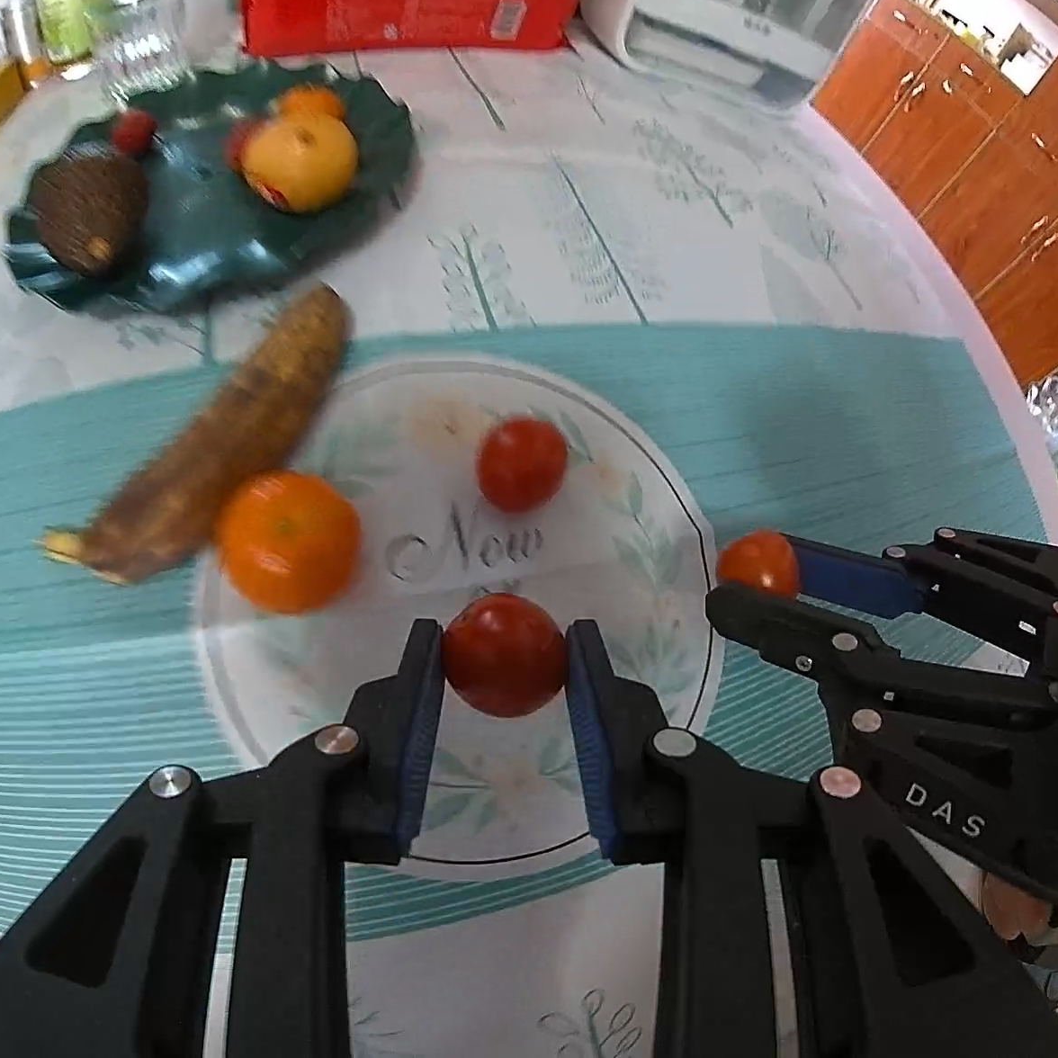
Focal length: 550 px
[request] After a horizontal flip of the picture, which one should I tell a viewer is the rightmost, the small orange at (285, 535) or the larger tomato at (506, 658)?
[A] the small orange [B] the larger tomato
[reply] A
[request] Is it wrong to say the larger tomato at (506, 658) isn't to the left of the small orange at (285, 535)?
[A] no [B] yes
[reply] A
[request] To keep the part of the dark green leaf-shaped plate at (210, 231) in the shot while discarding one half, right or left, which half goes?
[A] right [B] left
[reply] A
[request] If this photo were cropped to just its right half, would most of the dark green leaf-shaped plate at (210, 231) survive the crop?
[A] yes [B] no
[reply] B
